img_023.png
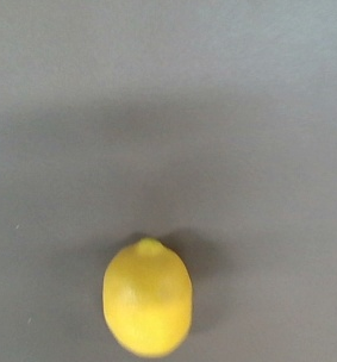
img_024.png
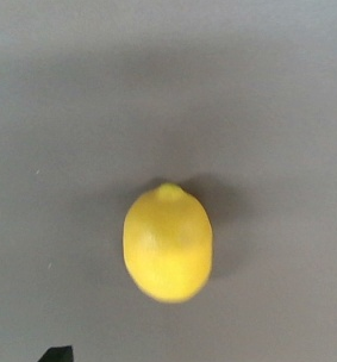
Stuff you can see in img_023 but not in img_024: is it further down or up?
Up

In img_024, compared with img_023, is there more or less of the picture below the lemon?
More

